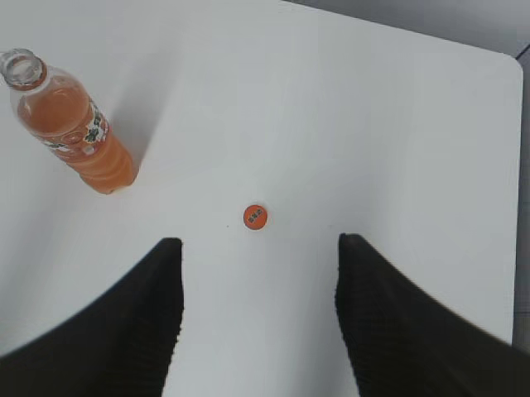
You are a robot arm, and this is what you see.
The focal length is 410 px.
How far does the bottle sit to either side of the jaws?
[A] left: 16.6 centimeters [B] right: 16.6 centimeters
Answer:
[A]
depth from camera for the bottle
[A] 33.2 centimeters [B] 59.2 centimeters
Answer:
[A]
Give me the fingertip distance to the orange cap.
[A] 37.3 centimeters [B] 58.6 centimeters [C] 144.6 centimeters [D] 92.1 centimeters
Answer:
[A]
